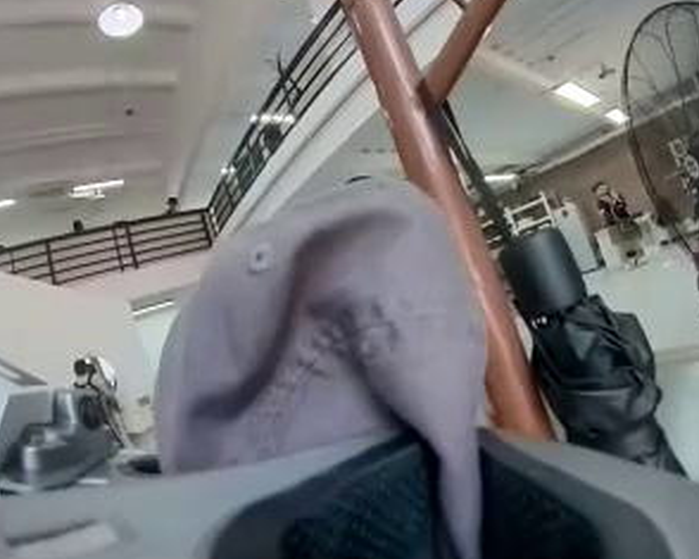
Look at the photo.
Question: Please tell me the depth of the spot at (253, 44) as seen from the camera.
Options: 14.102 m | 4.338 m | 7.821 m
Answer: 4.338 m

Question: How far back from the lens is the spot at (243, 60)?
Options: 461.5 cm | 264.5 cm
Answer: 461.5 cm

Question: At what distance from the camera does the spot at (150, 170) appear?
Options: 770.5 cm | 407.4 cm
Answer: 770.5 cm

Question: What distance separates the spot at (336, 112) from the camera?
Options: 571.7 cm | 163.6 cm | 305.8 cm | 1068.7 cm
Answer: 305.8 cm

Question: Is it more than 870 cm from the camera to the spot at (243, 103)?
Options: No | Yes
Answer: No

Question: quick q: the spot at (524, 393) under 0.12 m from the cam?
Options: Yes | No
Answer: No

